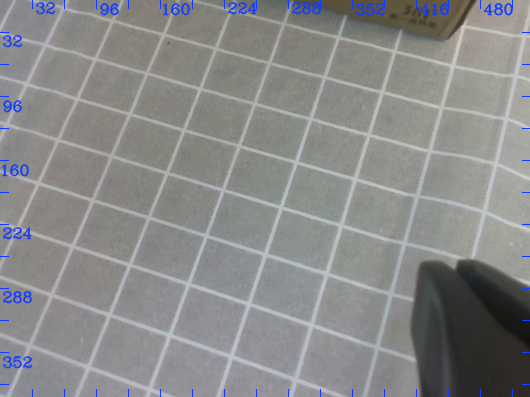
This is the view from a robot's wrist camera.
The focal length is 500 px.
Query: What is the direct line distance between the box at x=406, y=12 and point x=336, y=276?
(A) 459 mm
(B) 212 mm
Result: B
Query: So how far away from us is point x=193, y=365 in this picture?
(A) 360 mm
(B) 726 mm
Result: A
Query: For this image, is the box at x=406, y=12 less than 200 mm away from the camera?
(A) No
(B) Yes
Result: A
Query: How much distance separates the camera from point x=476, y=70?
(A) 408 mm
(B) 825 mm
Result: A
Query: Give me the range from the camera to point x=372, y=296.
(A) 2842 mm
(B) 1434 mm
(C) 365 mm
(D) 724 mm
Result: C
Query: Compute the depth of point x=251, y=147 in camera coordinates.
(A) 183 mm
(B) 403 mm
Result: B
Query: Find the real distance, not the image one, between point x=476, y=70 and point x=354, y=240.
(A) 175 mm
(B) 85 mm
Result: A
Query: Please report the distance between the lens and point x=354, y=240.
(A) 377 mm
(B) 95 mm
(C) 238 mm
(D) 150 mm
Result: A
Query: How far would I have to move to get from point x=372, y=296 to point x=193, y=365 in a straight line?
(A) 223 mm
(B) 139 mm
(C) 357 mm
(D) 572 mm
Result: B
